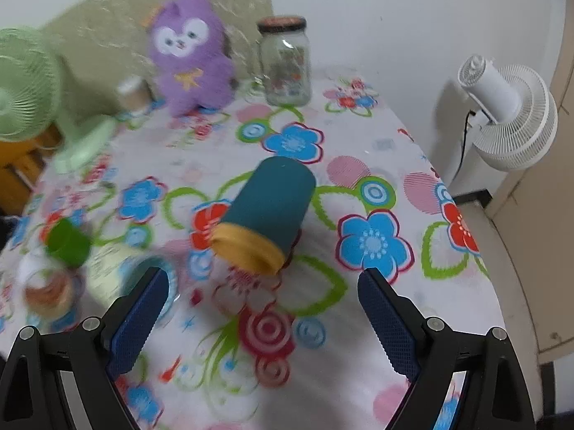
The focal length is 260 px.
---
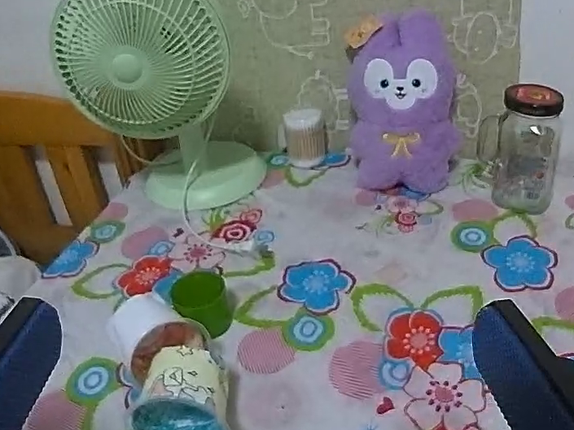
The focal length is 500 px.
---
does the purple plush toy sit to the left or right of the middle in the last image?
Right
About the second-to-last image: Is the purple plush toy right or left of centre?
Left
